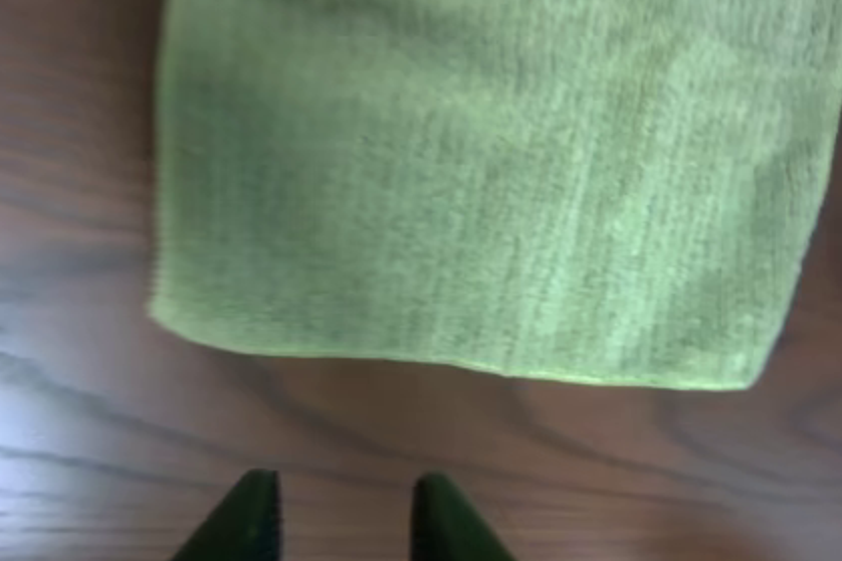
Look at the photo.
From the hand's current position, the green cloth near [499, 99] is to the right.
To be level with the green cloth, the gripper must still advance 18.2 cm.
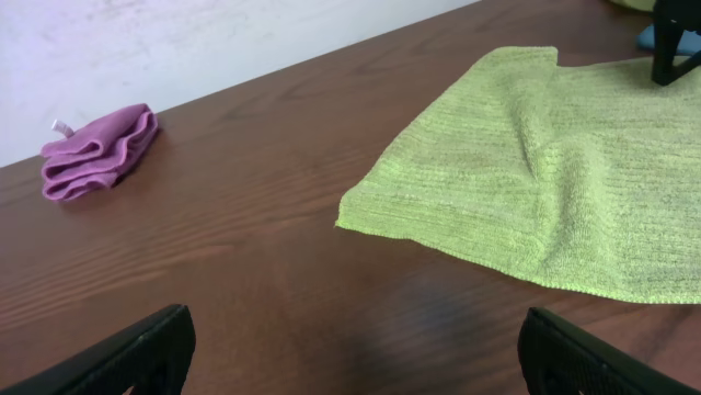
From the hand's current position, the green cloth near [537, 179] is to the right.
To be level with the green cloth near [537, 179], the gripper must still advance 20.4 cm.
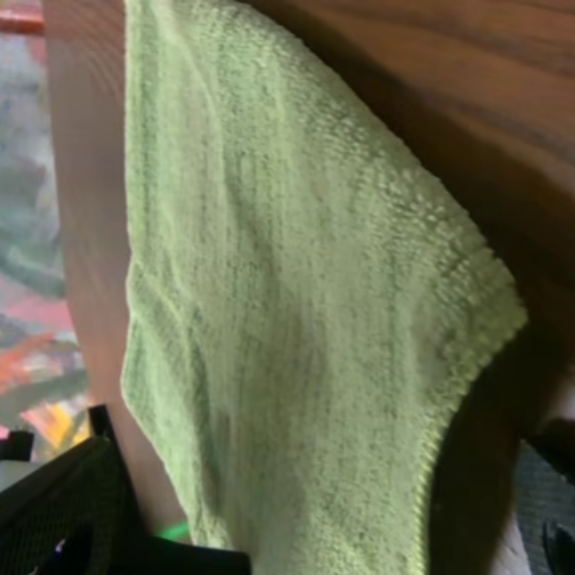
To be level with the green cloth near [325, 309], the gripper must still advance 5.2 cm.
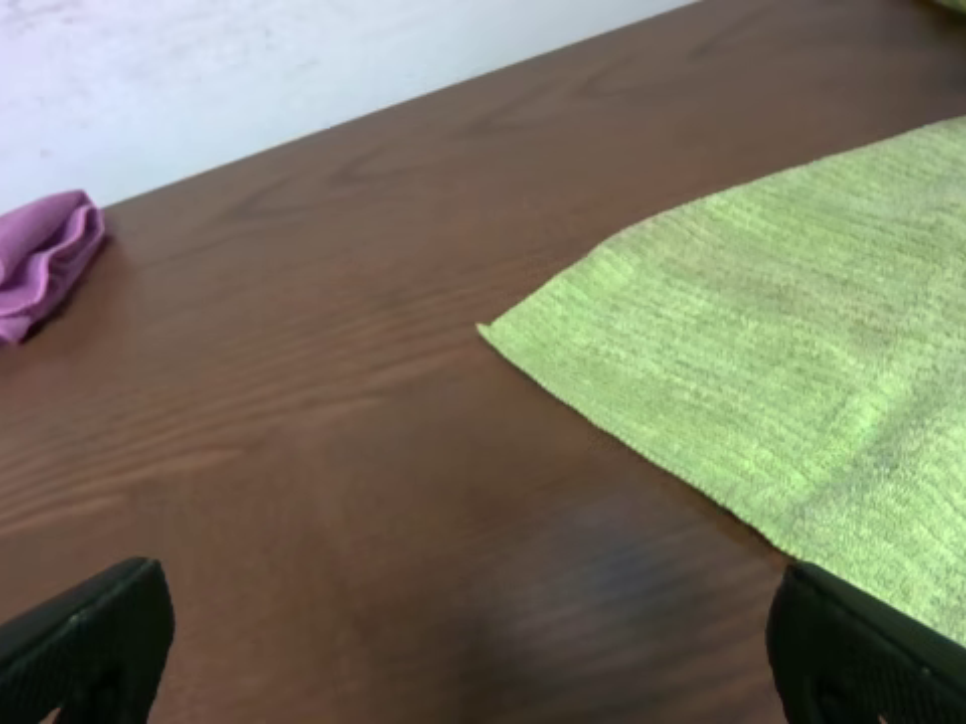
To be level with the green cloth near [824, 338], the gripper must still advance 19.4 cm.
